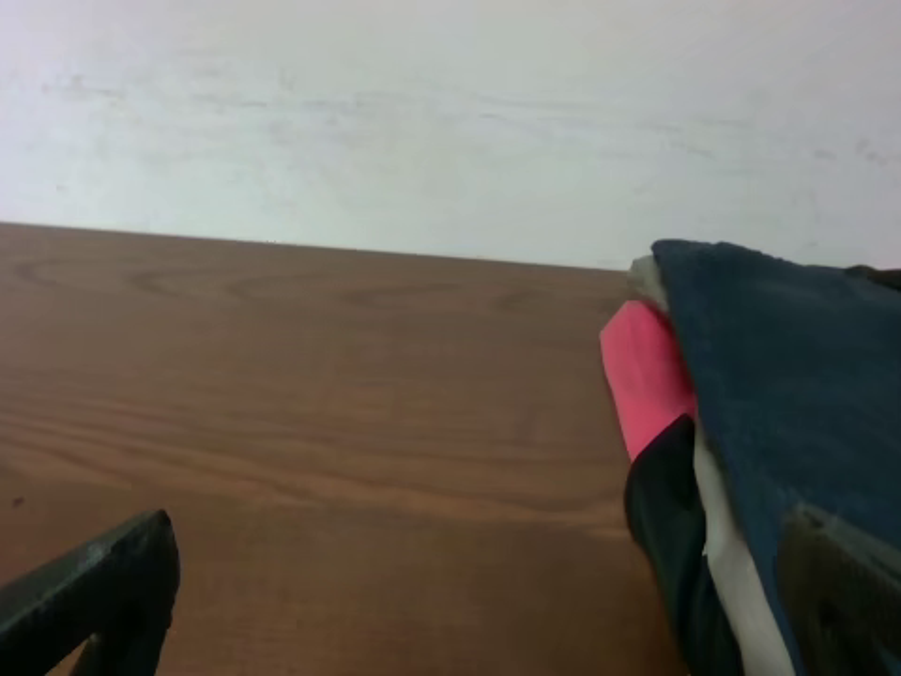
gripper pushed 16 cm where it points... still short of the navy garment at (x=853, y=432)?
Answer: yes
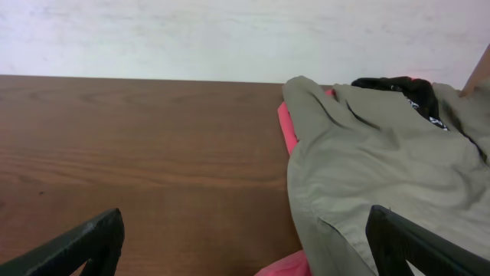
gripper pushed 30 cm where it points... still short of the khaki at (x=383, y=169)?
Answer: no
